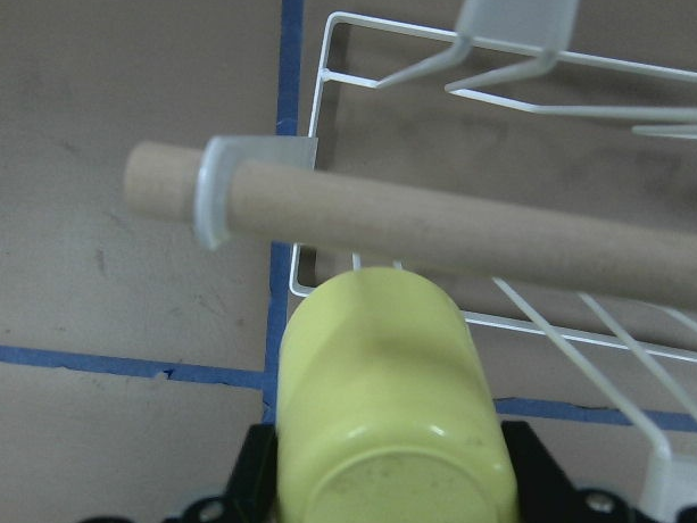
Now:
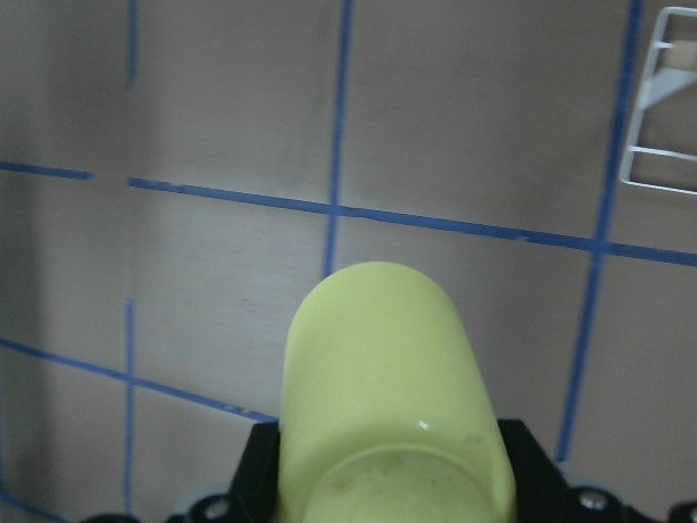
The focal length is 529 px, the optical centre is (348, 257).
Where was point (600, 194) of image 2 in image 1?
[265, 306]
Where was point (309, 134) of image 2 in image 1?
out of view
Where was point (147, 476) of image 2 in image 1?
out of view
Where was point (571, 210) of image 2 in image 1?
[226, 330]
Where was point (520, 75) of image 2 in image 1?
[119, 115]
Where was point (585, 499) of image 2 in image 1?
on the gripper
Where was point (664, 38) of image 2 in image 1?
[329, 62]
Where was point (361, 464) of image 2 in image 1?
moved
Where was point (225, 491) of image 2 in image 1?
on the gripper
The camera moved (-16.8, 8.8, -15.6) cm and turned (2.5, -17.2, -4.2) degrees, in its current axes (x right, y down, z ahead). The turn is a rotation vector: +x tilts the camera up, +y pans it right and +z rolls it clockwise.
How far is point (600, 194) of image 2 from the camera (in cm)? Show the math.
In image 1: (265, 306)
Lens distortion: small
With the camera's turn undone = (265, 306) rotated by (-2.5, 17.2, 4.2) degrees = (421, 329)
Shift in x = 421 - 600 = -179 px
Pixels from centre = 421 - 348 = 73 px
Depth = (focal length * move right - pixels from centre * move ahead) / shift = (529 * (-16.8) - 73 * (-15.6)) / (-179) = (-8887.2 - (-1138.8)) / (-179) = -7748.4 / (-179) = 43.3 cm
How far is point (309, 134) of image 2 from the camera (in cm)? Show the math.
In image 1: out of view, so can't triangulate
Depth by eye: about 51.2 cm
